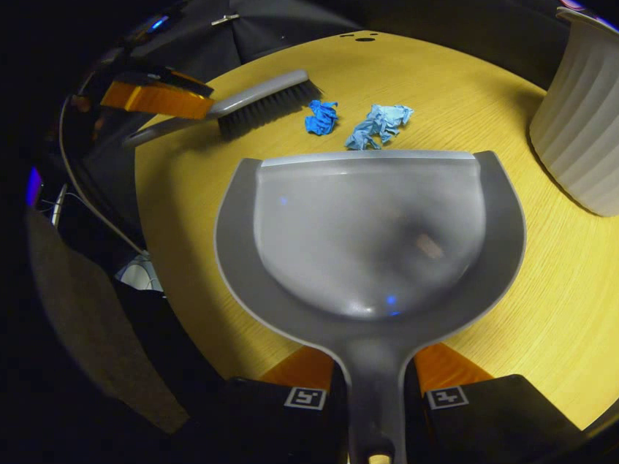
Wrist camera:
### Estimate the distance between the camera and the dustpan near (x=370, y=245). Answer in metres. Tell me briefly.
About 0.159 meters from the camera.

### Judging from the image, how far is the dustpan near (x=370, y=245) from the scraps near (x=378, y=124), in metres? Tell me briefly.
~0.144 meters

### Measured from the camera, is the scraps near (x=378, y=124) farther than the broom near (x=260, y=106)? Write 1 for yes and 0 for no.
0

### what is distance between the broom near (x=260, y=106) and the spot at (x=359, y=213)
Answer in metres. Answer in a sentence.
They're about 0.233 meters apart.

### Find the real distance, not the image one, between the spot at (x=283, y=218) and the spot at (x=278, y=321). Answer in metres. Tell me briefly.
About 0.087 meters.

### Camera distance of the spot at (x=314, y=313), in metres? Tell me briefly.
Maybe 0.147 meters.

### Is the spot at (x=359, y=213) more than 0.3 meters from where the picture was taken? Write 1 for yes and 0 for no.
0

